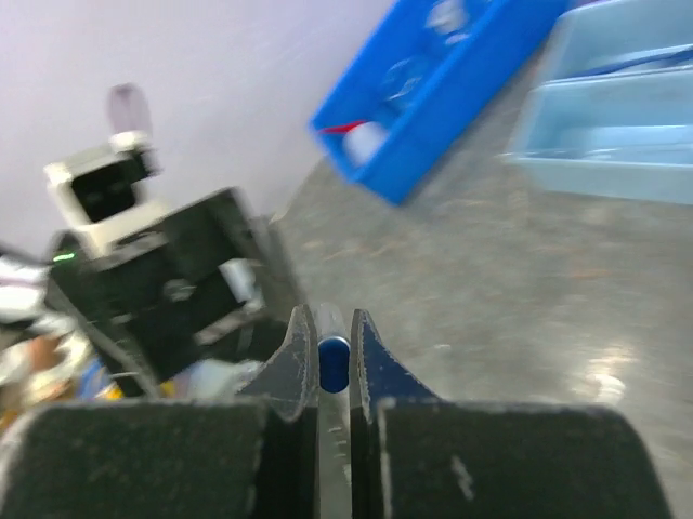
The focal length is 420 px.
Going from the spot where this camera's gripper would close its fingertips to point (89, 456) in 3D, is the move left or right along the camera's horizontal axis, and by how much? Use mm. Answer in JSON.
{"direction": "left", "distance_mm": 17}

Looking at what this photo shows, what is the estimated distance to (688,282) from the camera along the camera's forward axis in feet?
1.032

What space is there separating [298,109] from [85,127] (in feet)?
1.123

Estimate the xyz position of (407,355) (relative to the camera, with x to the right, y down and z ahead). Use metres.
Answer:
(0.071, 0.107, 0.478)

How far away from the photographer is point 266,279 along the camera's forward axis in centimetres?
28.0

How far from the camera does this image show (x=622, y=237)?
358 millimetres

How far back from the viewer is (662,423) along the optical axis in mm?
298

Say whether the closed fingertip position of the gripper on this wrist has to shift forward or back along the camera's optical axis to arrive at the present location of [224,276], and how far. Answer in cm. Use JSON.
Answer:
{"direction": "forward", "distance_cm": 15.7}

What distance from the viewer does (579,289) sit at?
1.209 ft

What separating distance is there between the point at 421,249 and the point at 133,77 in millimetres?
504

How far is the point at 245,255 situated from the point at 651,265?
317 mm

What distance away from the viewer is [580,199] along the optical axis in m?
0.394

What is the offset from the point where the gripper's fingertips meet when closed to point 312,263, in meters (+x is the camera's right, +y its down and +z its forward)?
(-0.049, -0.016, 0.521)

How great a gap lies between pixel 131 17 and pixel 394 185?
441 mm

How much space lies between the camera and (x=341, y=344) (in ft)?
0.351

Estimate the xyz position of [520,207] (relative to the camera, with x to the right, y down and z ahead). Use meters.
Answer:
(0.182, -0.055, 0.437)

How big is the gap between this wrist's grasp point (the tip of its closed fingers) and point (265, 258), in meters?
0.147

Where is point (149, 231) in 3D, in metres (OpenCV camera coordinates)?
(-0.133, -0.020, 0.288)

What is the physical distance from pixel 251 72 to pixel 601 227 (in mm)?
565

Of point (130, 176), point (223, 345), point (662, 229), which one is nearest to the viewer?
point (130, 176)

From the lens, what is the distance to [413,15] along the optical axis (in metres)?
0.587

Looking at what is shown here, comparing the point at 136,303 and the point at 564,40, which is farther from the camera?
the point at 564,40

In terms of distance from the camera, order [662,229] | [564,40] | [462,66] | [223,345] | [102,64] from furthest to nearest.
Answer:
[102,64] > [462,66] > [564,40] > [662,229] > [223,345]

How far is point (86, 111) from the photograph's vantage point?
2.106 feet

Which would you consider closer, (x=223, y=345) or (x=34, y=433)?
(x=34, y=433)

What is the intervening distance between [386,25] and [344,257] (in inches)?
13.05

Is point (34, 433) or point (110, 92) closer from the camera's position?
point (34, 433)
